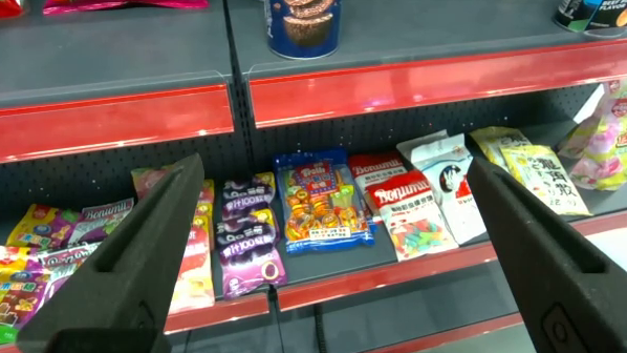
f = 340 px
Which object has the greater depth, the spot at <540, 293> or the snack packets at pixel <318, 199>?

the snack packets at pixel <318, 199>

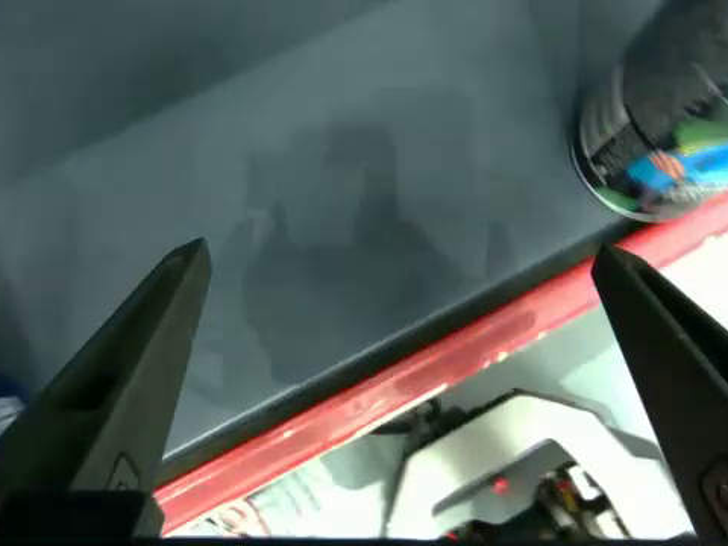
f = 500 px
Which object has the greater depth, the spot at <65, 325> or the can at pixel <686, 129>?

the spot at <65, 325>

